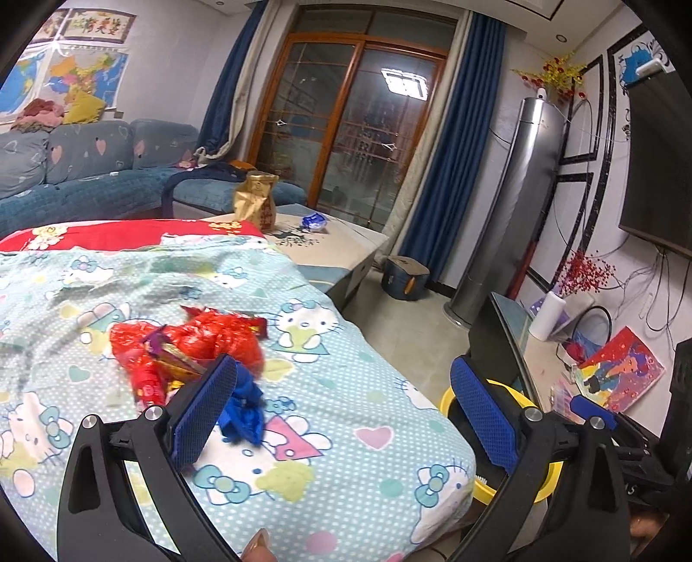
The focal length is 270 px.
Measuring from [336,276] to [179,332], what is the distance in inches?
27.47

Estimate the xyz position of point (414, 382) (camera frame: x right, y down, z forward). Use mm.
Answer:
(323, 448, 1130)

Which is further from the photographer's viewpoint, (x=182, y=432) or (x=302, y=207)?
(x=302, y=207)

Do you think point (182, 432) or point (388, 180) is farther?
point (388, 180)

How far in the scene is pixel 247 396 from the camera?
7.62 inches

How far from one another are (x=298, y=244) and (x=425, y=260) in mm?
1253

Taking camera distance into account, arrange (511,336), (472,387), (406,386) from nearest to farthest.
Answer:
(472,387) → (406,386) → (511,336)

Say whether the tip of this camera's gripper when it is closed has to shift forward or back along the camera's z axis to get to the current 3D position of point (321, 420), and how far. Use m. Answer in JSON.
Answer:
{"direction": "forward", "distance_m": 0.086}

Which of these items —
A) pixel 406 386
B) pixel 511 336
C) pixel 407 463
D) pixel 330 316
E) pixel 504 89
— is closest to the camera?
pixel 407 463

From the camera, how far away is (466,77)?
142.0 cm

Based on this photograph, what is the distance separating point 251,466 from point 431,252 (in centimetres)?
202.5

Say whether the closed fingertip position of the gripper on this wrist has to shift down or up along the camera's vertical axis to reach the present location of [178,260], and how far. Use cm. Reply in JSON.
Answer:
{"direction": "up", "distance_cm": 7.1}

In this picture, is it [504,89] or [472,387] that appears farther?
[504,89]

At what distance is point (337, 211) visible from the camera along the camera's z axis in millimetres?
2513

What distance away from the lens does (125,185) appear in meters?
1.323

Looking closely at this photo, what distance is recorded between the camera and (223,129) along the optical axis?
80.77 inches

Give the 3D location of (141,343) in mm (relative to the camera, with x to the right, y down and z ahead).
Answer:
(-186, 54, 187)

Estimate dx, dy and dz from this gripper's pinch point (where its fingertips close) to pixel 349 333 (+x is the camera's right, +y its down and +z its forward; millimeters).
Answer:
(8, 31, 226)

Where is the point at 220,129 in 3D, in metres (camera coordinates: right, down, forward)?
(-1.194, -1.496, 2.044)

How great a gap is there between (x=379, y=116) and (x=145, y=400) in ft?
8.457

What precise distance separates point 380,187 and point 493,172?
103.2 centimetres

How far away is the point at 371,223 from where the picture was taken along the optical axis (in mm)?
2442

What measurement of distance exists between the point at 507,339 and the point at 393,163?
1.885 meters

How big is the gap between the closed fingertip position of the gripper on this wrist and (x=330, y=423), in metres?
0.126

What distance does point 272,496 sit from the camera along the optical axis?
0.140 meters

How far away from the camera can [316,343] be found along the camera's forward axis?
12.56 inches

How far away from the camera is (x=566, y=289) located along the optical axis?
0.812 m
